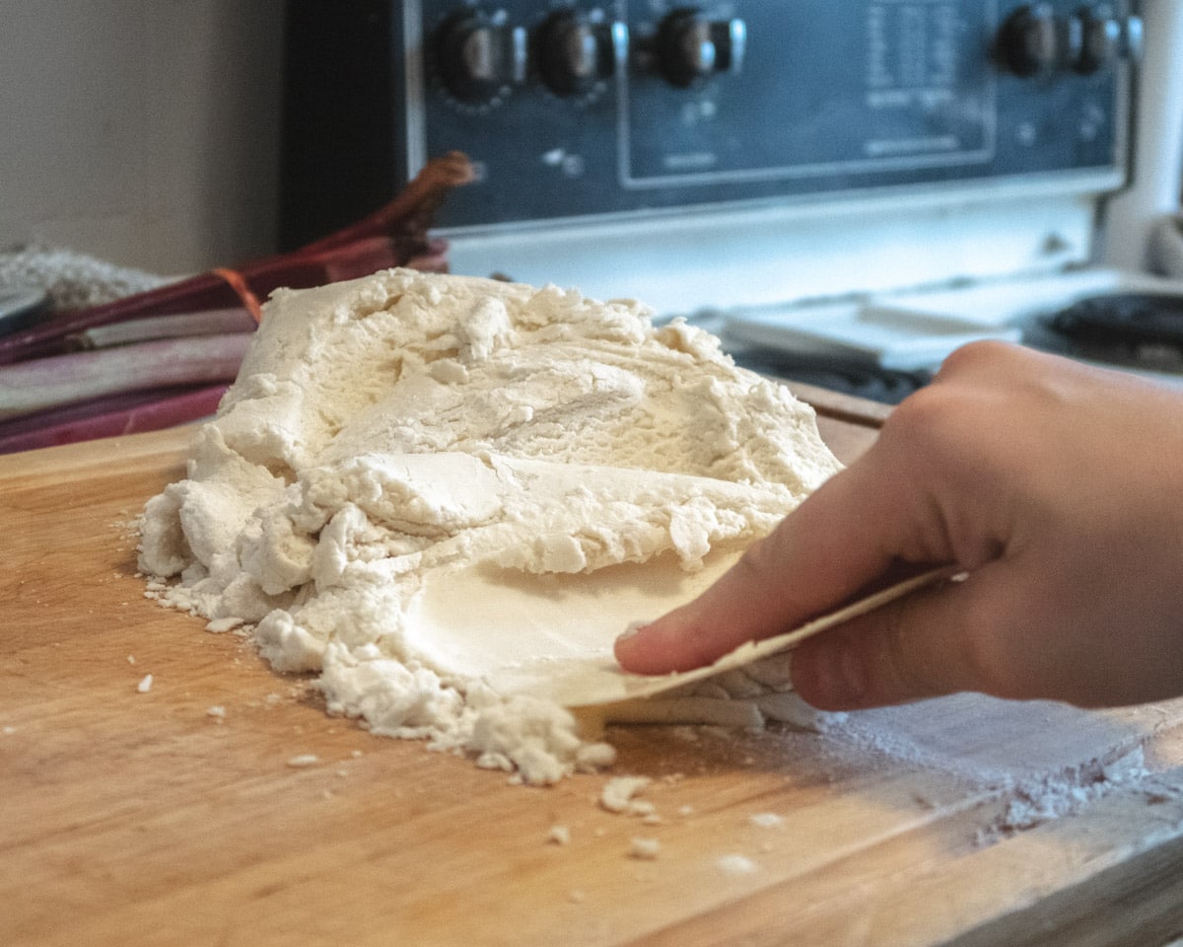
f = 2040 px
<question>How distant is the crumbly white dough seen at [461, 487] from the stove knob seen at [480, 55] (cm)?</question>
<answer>The actual distance between the stove knob seen at [480, 55] and the crumbly white dough seen at [461, 487] is close to 33.0 cm.</answer>
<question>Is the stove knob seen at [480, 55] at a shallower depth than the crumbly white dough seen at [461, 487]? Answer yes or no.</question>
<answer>no</answer>
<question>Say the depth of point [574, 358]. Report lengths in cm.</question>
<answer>The distance between the lens and point [574, 358] is 66.3 cm.</answer>
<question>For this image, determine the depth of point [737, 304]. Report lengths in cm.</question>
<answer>The distance between the lens and point [737, 304] is 107.5 cm.</answer>
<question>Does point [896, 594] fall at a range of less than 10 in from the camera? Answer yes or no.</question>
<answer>no</answer>
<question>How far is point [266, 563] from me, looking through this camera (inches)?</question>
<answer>Seen from the camera, point [266, 563] lies at a depth of 23.1 in.</answer>
